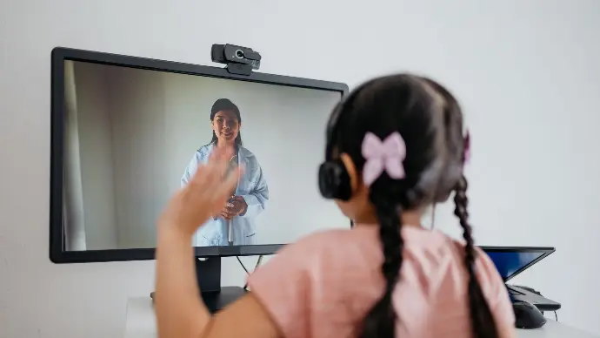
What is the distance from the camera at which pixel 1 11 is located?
96cm

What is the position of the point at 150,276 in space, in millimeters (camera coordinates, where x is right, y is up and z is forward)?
(-289, -208, 1062)

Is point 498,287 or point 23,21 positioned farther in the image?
point 23,21

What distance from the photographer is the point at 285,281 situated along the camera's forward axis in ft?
1.62

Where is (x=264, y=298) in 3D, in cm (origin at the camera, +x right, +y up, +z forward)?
(-3, -11, 49)

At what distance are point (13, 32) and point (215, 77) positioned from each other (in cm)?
38

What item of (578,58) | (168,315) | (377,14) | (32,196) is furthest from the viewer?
(578,58)

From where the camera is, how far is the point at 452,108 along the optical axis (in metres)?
0.54

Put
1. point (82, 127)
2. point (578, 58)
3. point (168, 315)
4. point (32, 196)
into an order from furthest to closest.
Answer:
point (578, 58)
point (32, 196)
point (82, 127)
point (168, 315)

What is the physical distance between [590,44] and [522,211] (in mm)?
561

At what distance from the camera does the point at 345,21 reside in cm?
129

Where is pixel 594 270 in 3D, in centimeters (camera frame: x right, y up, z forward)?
(85, -29, 159)

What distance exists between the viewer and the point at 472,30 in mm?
1449

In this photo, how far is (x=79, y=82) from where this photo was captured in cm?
82

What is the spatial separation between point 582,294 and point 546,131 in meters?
0.47

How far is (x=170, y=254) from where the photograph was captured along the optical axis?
0.52 m

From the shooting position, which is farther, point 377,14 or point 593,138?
point 593,138

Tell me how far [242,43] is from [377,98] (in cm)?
69

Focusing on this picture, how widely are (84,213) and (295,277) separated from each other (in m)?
0.45

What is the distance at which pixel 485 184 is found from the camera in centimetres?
144

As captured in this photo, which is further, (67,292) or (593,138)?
(593,138)

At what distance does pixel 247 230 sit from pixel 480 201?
29.7 inches

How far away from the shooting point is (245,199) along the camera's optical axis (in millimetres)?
924
